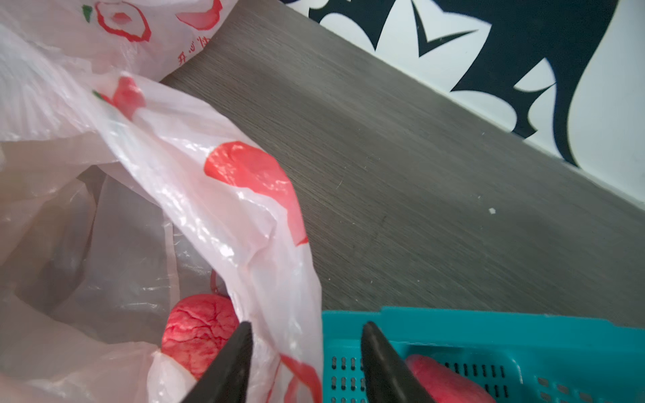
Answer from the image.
[request] If the camera image were accidentally flipped horizontally once, which side of the gripper would the red apple at (x=450, y=379) be on, left or right?
1: left
2: right
[reply] 1
[request] If you counted objects on each side of the photo's vertical midline, which side's count, right or left, would leave out the red apple at (x=450, y=379)?
1: right
2: left
[reply] 2
